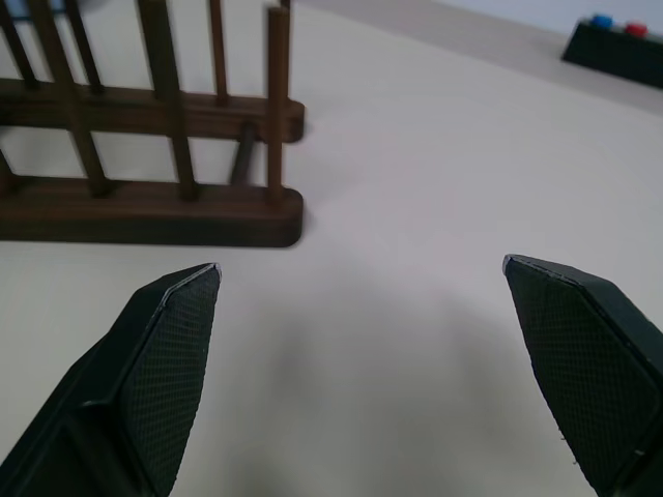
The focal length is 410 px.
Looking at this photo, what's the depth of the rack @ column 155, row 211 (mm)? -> 180 mm from the camera.
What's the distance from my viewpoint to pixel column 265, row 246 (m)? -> I'd say 0.189 m.
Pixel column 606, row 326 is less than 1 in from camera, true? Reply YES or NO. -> NO
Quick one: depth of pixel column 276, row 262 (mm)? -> The camera is 181 mm from pixel column 276, row 262.
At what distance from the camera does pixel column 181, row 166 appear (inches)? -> 6.9 in or so.
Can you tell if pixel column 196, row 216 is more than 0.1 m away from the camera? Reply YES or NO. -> YES
